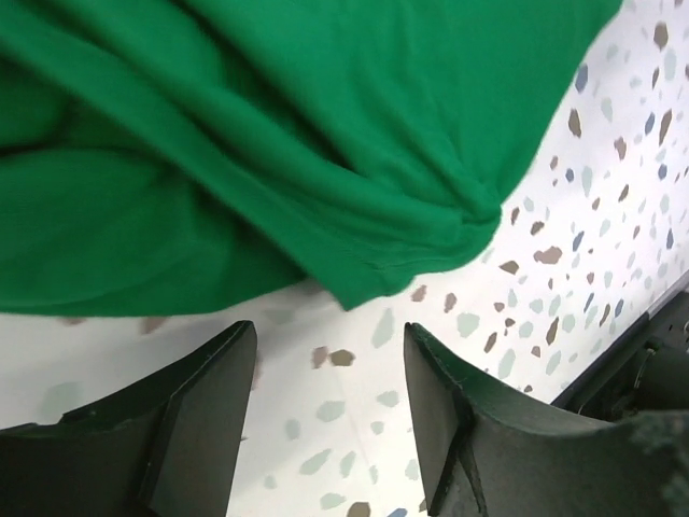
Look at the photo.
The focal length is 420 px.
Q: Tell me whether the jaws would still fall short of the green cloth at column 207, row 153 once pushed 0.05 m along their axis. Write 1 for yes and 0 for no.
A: 0
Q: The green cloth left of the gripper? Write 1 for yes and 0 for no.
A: 1
